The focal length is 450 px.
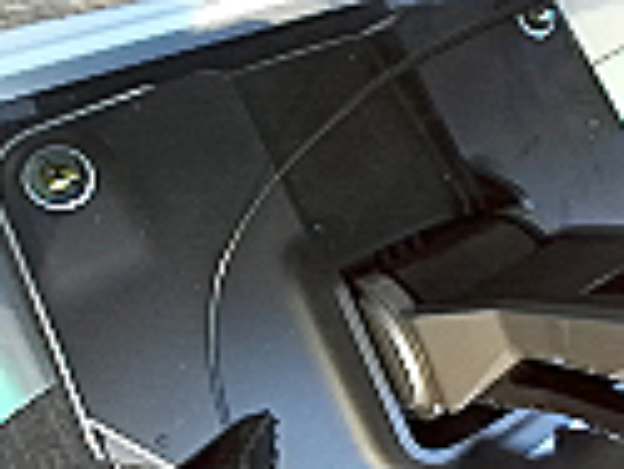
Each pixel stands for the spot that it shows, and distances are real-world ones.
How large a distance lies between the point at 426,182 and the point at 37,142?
0.374m

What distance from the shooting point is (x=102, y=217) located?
38.8 centimetres

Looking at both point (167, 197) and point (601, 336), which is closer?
point (601, 336)

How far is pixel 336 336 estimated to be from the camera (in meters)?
0.386

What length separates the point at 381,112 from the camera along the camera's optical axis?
510mm

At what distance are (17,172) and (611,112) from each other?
0.634m

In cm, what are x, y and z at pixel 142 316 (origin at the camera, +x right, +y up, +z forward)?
(-14.2, -6.9, 37.8)

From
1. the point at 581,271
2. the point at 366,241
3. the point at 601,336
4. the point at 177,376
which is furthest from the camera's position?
the point at 366,241

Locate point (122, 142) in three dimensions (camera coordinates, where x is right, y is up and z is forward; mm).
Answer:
(-169, 82, 407)

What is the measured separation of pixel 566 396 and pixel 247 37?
26.70 inches

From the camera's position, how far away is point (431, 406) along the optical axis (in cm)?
33.8

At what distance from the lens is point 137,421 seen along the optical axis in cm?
35.9

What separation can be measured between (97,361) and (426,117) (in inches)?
15.90

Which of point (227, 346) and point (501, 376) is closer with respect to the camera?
point (501, 376)

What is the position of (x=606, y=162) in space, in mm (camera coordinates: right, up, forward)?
(347, 85, 516)

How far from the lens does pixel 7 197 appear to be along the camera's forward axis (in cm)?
37.5

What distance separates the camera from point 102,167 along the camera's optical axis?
39.8 centimetres

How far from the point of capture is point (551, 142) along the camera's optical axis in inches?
19.92

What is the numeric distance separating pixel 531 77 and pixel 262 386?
1.497 ft

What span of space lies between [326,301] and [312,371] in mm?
63

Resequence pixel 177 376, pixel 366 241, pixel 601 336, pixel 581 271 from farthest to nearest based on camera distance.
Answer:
1. pixel 366 241
2. pixel 177 376
3. pixel 581 271
4. pixel 601 336

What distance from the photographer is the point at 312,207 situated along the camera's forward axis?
1.507 ft
